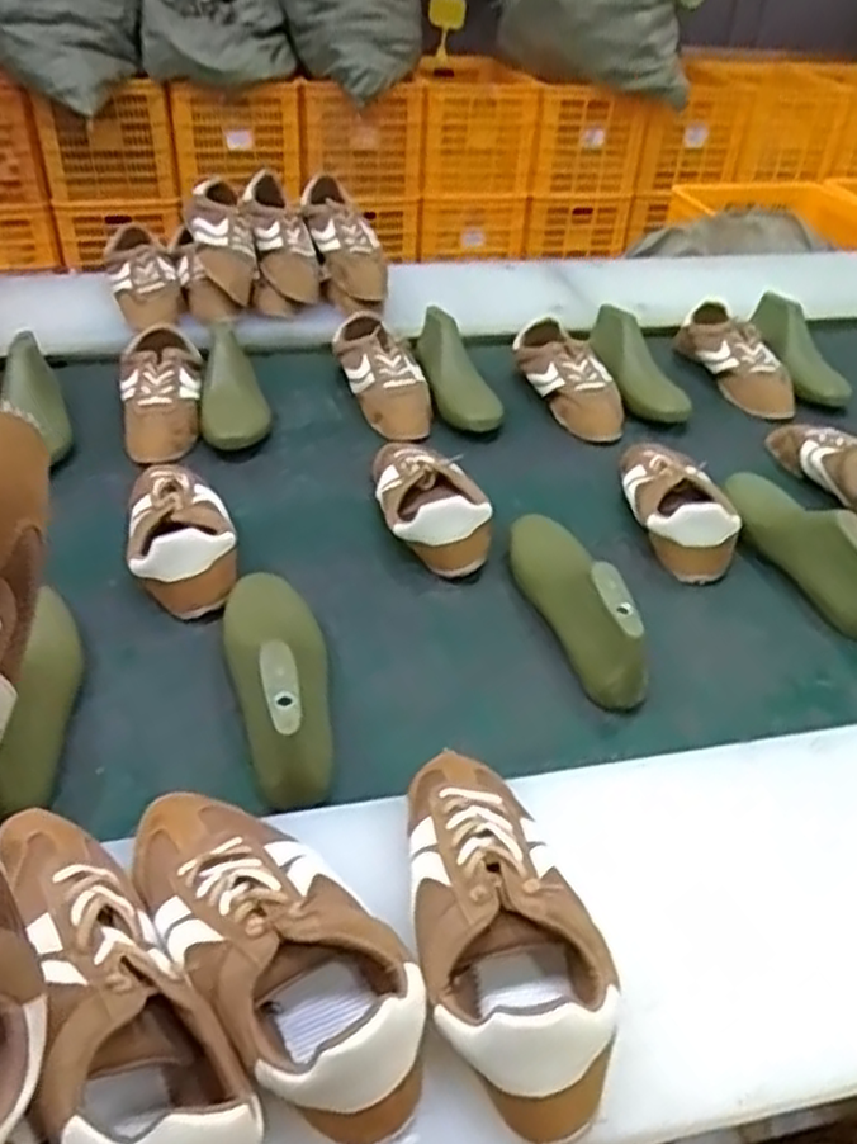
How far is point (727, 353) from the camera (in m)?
1.31
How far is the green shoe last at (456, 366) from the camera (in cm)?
124.7
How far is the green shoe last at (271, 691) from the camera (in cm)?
76.0
